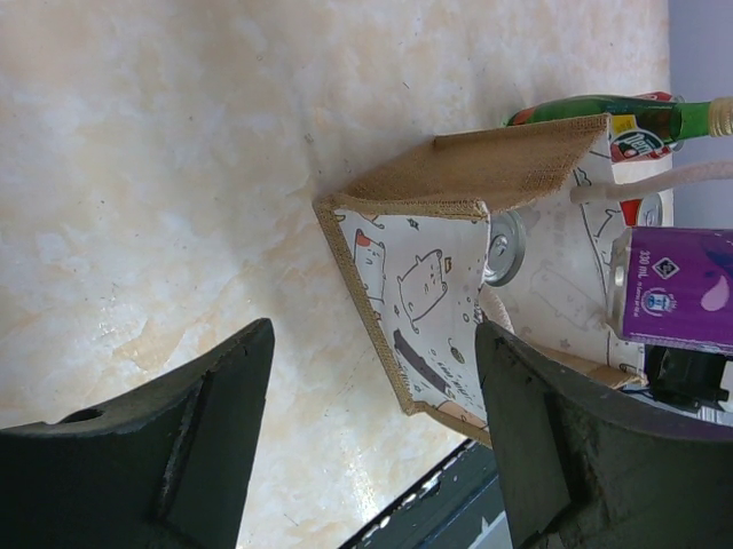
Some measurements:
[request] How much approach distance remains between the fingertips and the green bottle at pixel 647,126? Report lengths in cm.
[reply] 24.0cm in the pointing direction.
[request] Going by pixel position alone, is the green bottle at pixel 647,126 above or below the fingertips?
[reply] The green bottle at pixel 647,126 appears above the fingertips in the picture.
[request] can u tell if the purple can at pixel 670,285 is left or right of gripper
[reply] The purple can at pixel 670,285? right.
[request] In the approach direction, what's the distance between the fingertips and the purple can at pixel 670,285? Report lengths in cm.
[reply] 5.9cm from the fingertips.
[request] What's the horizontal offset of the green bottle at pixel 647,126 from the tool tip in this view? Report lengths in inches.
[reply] Just about 8.5in to the right.
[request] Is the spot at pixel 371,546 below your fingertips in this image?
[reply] Yes.
